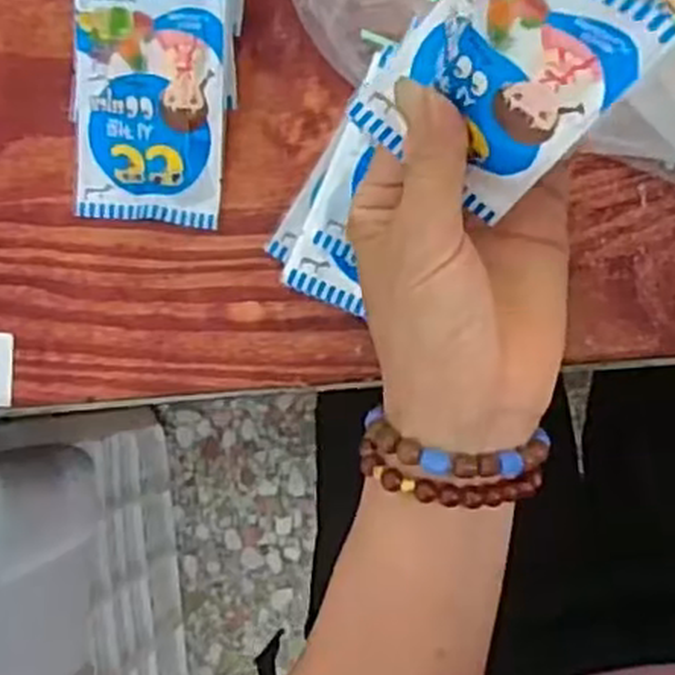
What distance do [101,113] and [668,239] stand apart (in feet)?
0.808

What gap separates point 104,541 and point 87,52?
553 millimetres

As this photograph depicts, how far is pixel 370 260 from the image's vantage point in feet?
1.024

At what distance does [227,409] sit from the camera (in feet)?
3.387

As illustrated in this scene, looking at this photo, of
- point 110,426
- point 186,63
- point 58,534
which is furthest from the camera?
point 110,426

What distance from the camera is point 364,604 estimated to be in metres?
0.318

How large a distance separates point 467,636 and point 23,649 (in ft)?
0.916

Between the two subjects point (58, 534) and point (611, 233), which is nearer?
point (611, 233)

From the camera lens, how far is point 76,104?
1.267ft

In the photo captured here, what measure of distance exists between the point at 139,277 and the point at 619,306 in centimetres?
20.6

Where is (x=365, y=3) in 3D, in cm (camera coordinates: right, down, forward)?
(1.2, -14.3, 37.5)

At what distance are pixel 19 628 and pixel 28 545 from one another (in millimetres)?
42

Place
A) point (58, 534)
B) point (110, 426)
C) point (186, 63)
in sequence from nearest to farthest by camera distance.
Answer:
point (186, 63), point (58, 534), point (110, 426)

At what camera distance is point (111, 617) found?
2.716ft

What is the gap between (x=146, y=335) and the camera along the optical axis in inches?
15.56

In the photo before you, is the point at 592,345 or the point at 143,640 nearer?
the point at 592,345

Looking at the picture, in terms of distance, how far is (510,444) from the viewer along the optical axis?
1.024ft

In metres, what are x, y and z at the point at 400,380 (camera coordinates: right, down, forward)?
(0.021, 0.014, 0.307)

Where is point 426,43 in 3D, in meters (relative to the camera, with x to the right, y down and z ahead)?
(0.028, -0.094, 0.280)

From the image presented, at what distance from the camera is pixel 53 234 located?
397 mm

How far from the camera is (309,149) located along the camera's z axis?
15.36 inches

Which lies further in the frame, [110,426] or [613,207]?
[110,426]

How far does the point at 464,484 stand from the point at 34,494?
0.978ft
